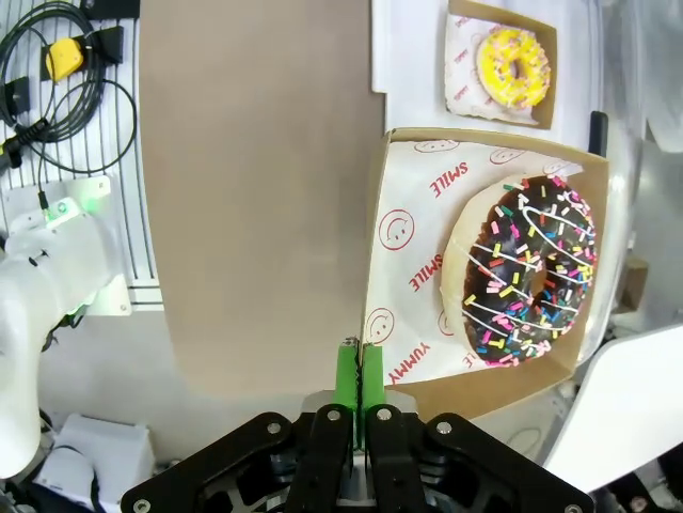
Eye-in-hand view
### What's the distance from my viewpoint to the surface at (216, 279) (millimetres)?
around 449mm

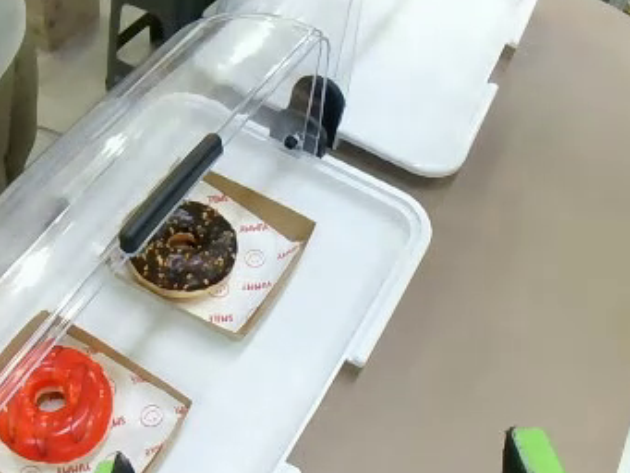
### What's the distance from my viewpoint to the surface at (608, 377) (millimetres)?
around 577mm

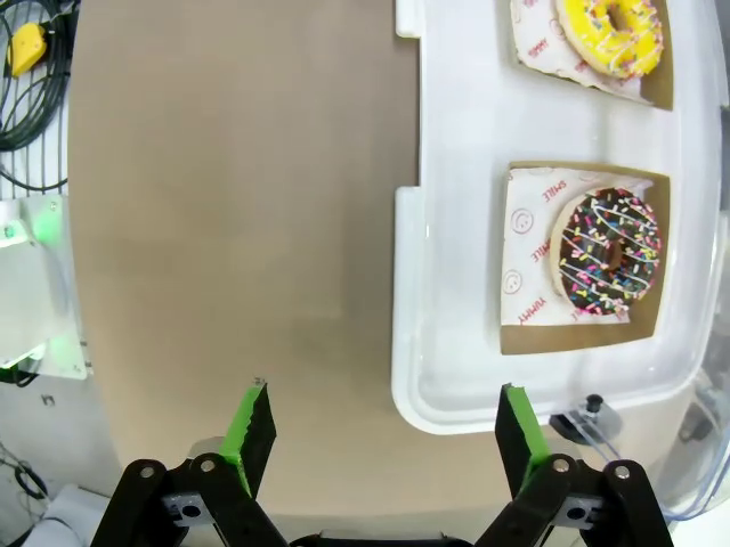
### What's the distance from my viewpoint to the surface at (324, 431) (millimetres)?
around 323mm

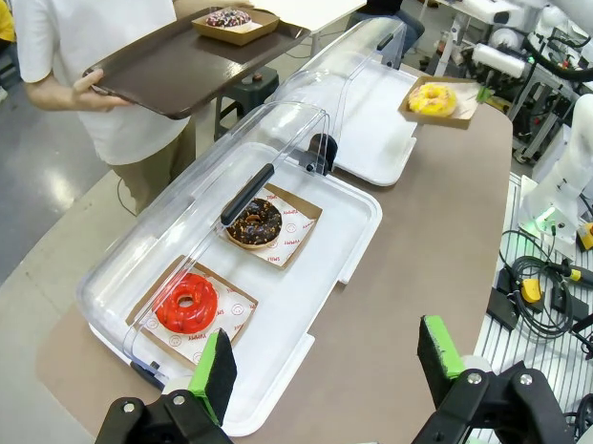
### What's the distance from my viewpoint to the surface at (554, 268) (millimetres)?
around 739mm

